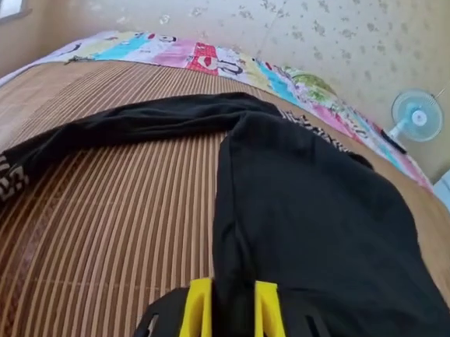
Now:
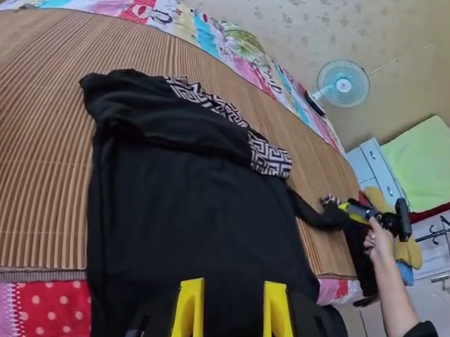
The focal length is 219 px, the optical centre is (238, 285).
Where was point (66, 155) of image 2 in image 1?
[178, 268]
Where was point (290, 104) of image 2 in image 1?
[375, 146]
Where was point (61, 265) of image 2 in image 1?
out of view
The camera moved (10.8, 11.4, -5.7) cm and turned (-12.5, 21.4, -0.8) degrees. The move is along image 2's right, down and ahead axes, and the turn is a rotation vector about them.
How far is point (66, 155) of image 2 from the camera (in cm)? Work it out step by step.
Match in image 1: (178, 268)
Lens distortion: too large to triangulate
Depth ~ 19.5 cm
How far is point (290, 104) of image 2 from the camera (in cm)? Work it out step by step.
Match in image 1: (375, 146)
Lens distortion: too large to triangulate
Depth ~ 86.4 cm
